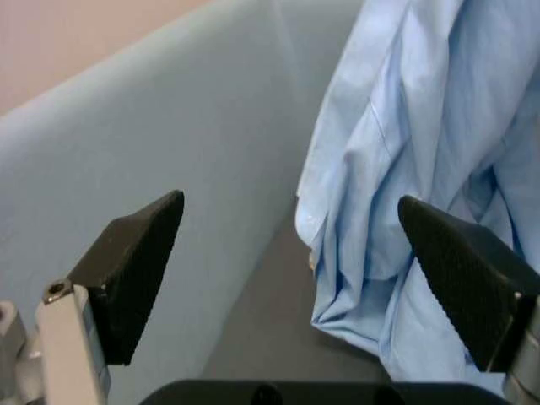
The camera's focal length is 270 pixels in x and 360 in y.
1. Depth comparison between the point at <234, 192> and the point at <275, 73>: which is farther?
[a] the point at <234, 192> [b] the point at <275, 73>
[b]
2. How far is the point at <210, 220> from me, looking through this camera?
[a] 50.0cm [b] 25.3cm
[a]
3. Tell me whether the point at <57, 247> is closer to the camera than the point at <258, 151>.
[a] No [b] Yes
[b]
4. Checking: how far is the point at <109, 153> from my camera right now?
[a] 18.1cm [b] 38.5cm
[b]
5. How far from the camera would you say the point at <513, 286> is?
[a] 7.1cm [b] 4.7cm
[a]
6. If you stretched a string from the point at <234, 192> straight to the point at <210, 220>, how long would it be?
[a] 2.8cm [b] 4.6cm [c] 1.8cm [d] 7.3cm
[d]
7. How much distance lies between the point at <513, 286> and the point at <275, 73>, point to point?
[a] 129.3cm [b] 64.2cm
[b]
